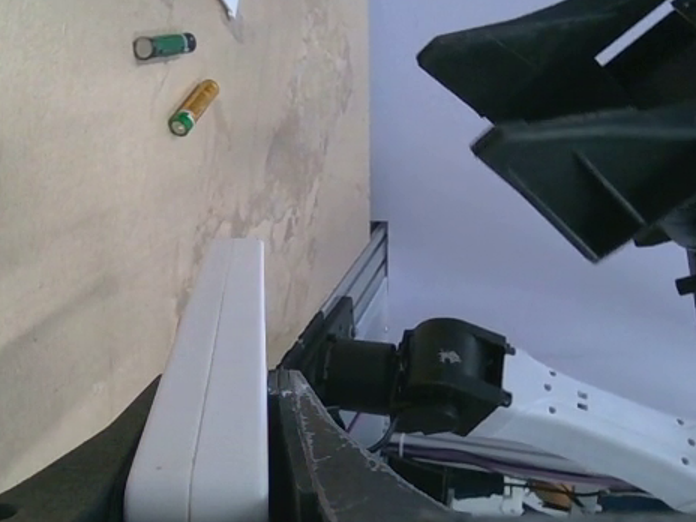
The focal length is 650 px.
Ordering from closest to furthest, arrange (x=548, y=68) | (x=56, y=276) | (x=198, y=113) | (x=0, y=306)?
1. (x=0, y=306)
2. (x=56, y=276)
3. (x=548, y=68)
4. (x=198, y=113)

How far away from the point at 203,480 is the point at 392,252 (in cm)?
75.5

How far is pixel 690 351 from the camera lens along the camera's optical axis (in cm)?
78.3

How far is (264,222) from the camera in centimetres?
44.7

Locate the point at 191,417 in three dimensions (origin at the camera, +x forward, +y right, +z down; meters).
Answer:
(0.098, -0.025, 0.025)

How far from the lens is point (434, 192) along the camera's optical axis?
793 millimetres

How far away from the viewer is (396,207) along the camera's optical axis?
811 mm

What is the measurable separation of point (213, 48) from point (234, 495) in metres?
0.316

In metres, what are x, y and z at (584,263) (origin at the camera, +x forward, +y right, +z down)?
(0.778, 0.267, 0.003)

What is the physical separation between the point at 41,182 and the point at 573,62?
232 millimetres

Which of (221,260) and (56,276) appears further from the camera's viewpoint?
(56,276)

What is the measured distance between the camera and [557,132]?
0.238m

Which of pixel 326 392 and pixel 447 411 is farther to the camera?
pixel 326 392

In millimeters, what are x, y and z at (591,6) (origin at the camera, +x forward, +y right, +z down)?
(289, 102, -108)

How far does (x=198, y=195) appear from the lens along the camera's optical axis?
0.346m

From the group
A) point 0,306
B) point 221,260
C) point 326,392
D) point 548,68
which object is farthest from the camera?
point 326,392

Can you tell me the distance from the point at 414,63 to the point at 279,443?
692 millimetres

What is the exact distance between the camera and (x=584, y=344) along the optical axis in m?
0.811

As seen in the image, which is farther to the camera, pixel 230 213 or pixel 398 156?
pixel 398 156

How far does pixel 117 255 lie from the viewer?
0.276m

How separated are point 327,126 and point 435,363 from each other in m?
0.229

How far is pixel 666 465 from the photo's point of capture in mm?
497

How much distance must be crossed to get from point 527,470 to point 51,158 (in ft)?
2.609
